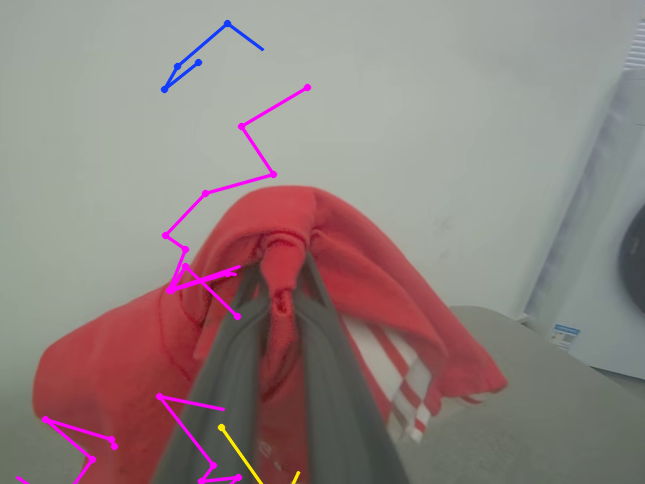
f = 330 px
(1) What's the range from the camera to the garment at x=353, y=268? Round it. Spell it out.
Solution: Thirteen centimetres
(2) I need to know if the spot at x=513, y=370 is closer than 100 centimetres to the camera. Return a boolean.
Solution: True
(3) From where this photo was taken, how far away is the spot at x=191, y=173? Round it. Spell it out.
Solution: Forty-seven centimetres
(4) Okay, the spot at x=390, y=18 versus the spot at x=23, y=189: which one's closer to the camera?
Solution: The spot at x=23, y=189
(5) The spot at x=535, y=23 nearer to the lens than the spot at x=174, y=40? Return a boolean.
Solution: False
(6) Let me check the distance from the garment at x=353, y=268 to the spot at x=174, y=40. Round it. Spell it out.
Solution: Forty-three centimetres
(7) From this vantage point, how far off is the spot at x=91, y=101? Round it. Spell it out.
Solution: Thirty-eight centimetres
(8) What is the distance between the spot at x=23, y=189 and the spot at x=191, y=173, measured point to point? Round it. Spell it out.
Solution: Twenty-one centimetres
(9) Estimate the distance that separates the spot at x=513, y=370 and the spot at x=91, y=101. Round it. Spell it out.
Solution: Seventy centimetres
